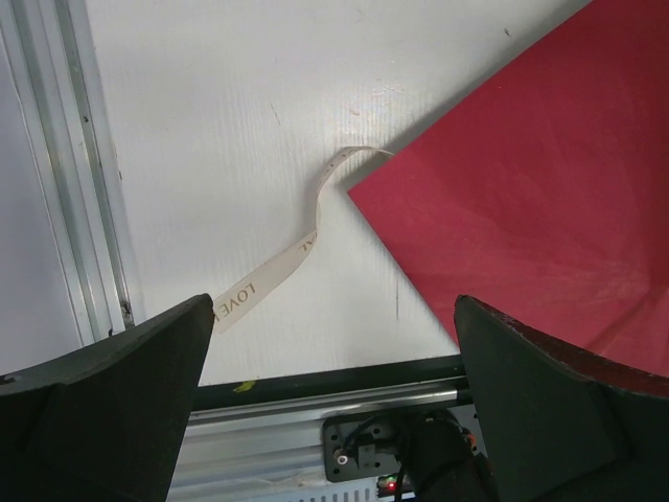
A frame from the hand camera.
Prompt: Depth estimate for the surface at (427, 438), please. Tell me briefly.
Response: The estimated depth of the surface at (427, 438) from the camera is 37.4 centimetres.

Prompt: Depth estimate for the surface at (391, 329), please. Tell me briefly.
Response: The estimated depth of the surface at (391, 329) from the camera is 36.4 centimetres.

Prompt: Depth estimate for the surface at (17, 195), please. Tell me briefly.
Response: The estimated depth of the surface at (17, 195) from the camera is 29.0 centimetres.

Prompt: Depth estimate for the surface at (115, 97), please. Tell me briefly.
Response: The estimated depth of the surface at (115, 97) from the camera is 28.1 centimetres.

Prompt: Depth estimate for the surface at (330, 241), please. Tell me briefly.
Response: The estimated depth of the surface at (330, 241) from the camera is 33.1 centimetres.

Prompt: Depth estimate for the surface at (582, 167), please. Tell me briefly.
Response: The estimated depth of the surface at (582, 167) from the camera is 33.4 centimetres.

